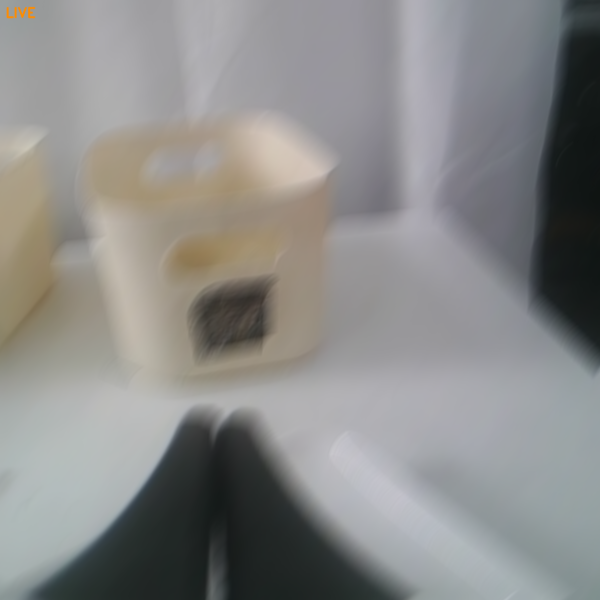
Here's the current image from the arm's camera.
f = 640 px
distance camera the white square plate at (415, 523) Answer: Roughly 34.2 centimeters
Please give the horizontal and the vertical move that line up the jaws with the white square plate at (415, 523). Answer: Right by 10.7 centimeters, then down by 16.5 centimeters
